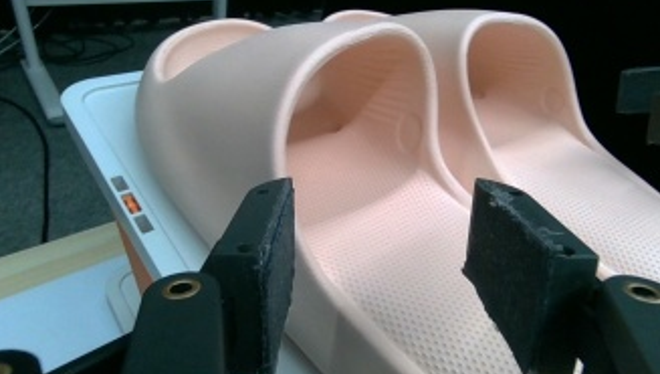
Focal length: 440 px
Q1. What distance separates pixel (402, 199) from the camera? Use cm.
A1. approx. 17.2 centimeters

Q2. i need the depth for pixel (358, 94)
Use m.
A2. approx. 0.210 meters

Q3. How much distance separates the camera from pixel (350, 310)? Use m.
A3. approx. 0.124 meters

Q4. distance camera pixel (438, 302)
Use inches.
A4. approx. 5.1 inches

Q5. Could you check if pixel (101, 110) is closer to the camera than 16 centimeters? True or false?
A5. false

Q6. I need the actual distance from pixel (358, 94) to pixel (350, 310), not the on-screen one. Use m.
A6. approx. 0.118 meters

